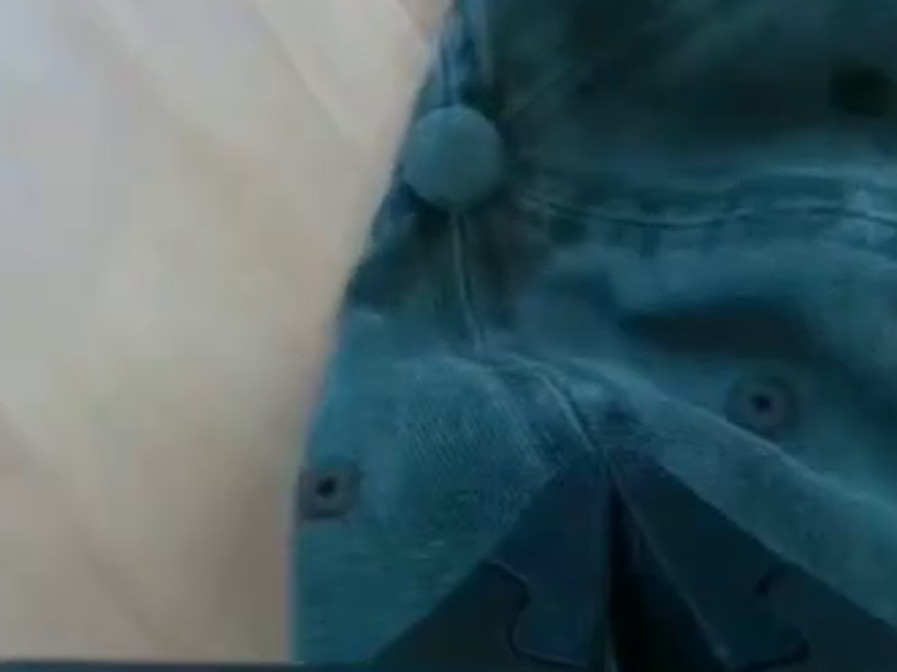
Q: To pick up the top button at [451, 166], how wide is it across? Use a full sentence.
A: The real width of the top button at [451, 166] is roughly 1.6 centimeters.
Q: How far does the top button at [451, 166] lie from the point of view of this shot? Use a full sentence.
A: The z-distance from the camera to the top button at [451, 166] is 13.9 centimeters.
